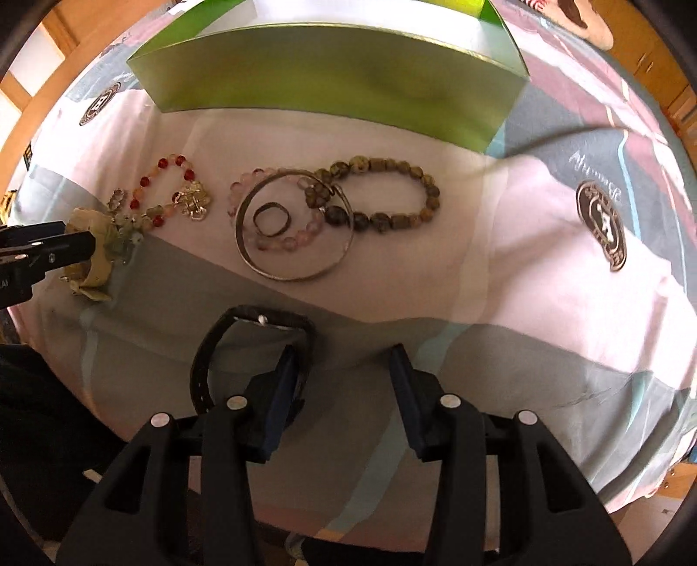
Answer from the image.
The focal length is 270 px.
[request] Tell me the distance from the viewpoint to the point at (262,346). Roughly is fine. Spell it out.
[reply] Thirteen centimetres
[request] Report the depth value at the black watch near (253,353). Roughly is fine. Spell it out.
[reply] Thirteen centimetres
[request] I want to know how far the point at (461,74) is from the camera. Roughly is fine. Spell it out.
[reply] Ten centimetres
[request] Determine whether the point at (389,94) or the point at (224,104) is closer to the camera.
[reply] The point at (389,94)
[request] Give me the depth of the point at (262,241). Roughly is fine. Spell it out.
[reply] Fourteen centimetres
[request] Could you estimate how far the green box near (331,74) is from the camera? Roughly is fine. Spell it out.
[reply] Twelve centimetres
